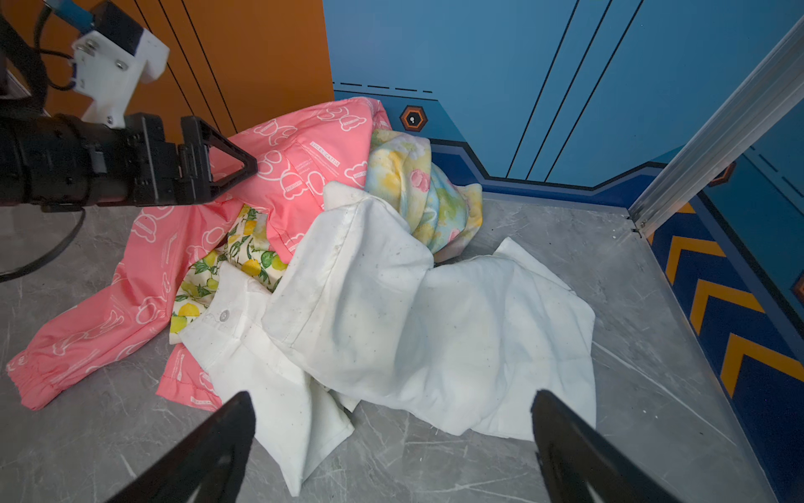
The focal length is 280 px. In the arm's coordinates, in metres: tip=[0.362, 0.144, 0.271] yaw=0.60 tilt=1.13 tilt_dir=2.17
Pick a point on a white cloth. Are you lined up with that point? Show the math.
White cloth: pixel (392, 305)
Where the gripper would land if lowered vertically: (389, 456)
Gap right in the image ≈ 0.001 m
Gap up in the image ≈ 0.085 m
Image right, in the arm's axes = (cos(yaw), sin(yaw)) = (cos(0.60), sin(0.60)) = (0.825, 0.565)
Image up, in the arm's axes = (-sin(yaw), cos(yaw)) = (-0.565, 0.825)
Move = gap right × image right + gap up × image up = 0.001 × (0.825, 0.565) + 0.085 × (-0.565, 0.825) = (-0.047, 0.071) m
New position = tip + move = (0.362, 0.144) + (-0.047, 0.071) = (0.315, 0.215) m
Distance to move = √((-0.047)² + 0.071²) = 0.085 m
Lined up (within 0.02 m)? 0.085 ≥ 0.02, so no
